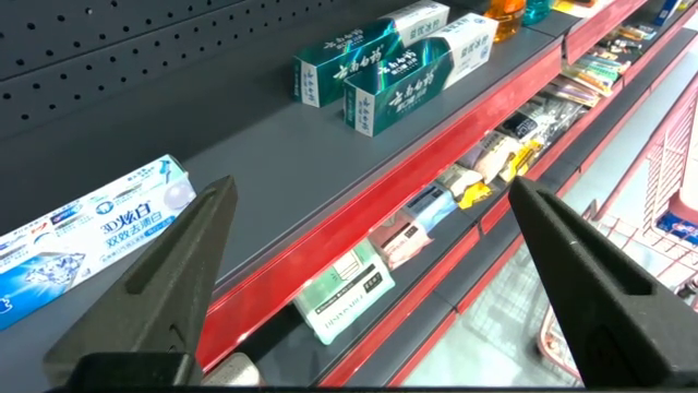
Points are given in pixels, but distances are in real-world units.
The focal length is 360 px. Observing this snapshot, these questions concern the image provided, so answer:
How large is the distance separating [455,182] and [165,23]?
64.0 cm

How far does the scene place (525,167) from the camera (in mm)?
894

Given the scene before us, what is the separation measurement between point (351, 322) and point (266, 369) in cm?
16.7

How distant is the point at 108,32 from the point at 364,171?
34.3cm

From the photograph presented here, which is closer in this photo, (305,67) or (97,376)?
(97,376)

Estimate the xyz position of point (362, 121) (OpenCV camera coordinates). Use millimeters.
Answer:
(15, -80, 345)

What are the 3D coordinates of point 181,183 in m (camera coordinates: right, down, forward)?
(-0.129, -0.016, 0.278)

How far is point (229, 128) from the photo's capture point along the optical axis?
0.378 meters

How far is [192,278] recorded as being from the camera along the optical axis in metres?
0.096

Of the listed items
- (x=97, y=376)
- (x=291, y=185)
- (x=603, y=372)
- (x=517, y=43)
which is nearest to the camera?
(x=97, y=376)

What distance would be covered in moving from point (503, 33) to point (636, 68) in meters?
1.114

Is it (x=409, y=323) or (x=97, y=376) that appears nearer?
(x=97, y=376)

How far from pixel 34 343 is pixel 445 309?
101.0 centimetres

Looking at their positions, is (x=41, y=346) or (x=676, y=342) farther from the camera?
(x=41, y=346)

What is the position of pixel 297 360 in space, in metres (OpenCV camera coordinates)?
(-0.087, 0.272, 0.627)

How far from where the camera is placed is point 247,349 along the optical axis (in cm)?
63.9

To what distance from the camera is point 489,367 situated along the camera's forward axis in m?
1.087

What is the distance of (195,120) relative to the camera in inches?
15.52

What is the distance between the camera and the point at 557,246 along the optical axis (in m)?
0.101

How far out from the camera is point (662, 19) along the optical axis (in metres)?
1.410

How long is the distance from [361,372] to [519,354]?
51.5 cm

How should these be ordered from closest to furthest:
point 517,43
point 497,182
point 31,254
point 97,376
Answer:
point 97,376 → point 31,254 → point 517,43 → point 497,182

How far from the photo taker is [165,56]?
17.92 inches
